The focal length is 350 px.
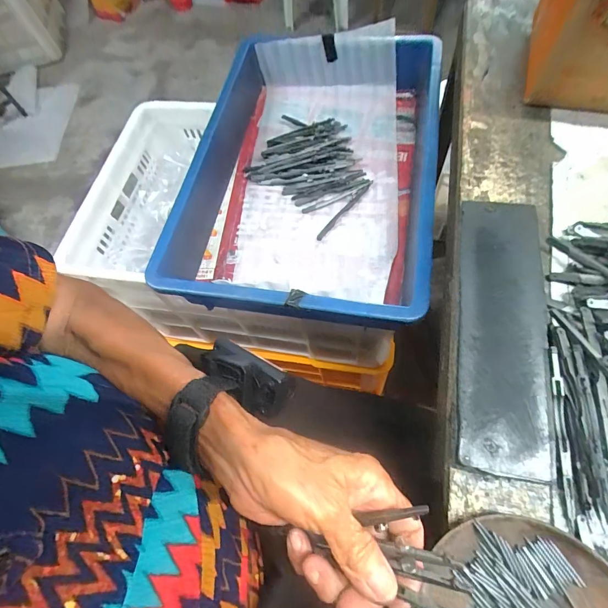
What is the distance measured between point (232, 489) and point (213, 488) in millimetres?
103

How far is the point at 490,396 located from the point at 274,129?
1.560 feet

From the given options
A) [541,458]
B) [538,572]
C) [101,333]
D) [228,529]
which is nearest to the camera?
[538,572]

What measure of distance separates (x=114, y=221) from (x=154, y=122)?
20.2cm

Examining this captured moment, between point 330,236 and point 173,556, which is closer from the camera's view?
point 173,556

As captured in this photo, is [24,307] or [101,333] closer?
[24,307]

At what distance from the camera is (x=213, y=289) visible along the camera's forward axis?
35.9 cm

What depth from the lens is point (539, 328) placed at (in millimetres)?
253

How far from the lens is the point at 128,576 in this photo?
0.668ft

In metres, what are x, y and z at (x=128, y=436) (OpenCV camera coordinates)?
(-0.116, 0.088, 0.234)

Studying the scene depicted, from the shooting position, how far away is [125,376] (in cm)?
25.7

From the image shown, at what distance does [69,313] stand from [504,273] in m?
0.331

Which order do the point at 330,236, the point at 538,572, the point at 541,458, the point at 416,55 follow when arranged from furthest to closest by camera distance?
the point at 416,55 > the point at 330,236 > the point at 541,458 > the point at 538,572

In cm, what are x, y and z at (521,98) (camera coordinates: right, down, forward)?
(22.4, -21.1, 36.5)

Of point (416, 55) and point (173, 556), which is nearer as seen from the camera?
point (173, 556)

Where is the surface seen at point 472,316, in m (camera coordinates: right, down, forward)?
(0.126, 0.010, 0.264)

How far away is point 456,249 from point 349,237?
164 millimetres

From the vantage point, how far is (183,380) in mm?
235

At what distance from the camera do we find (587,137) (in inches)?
13.09

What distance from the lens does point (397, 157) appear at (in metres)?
0.490

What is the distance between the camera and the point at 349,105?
1.808 ft

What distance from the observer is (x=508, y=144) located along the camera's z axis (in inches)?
13.45
